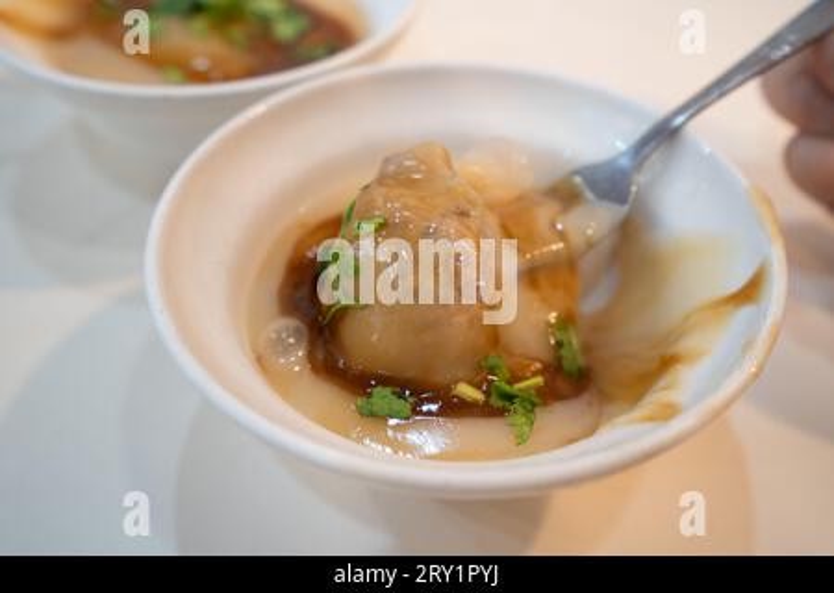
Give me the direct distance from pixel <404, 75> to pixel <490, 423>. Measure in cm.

9 cm

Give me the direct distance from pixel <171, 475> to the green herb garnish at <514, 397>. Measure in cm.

7 cm

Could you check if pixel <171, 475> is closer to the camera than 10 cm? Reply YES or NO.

NO

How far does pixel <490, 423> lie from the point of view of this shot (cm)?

22 cm

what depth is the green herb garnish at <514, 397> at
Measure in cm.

22 cm

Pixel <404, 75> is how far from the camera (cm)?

26 cm

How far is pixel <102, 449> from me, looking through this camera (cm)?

24 cm

